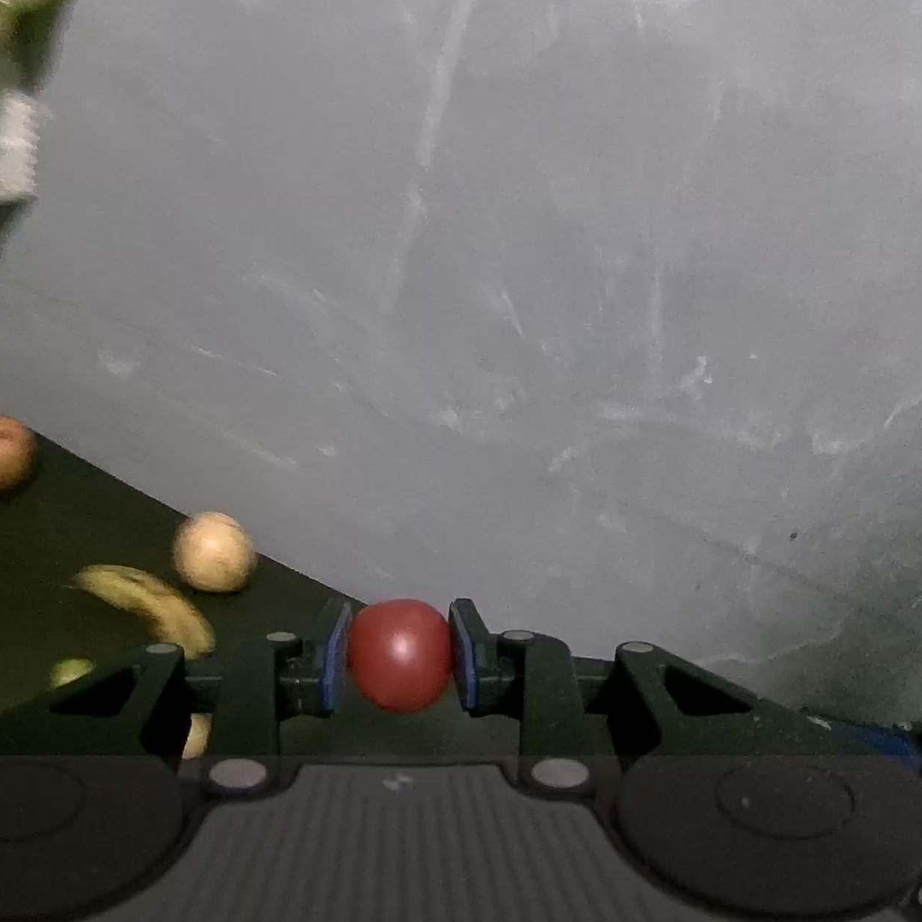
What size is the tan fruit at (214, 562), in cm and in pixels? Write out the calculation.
Real size ≈ 5.2 cm
Edge pixels: (214, 513), (214, 592)
Size in the image = 592 − 513 = 79 px
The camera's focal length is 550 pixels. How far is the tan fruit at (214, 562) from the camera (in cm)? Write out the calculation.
Distance = focal length × real size / size in the image = 550 × 5.2 / 79 = 36.2 cm
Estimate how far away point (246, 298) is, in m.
0.32
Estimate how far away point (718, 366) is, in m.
0.24
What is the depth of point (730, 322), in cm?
23.1
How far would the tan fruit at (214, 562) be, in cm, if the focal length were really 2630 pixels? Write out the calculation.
Distance = focal length × real size / size in the image = 2630 × 5.2 / 79 = 173.1 cm
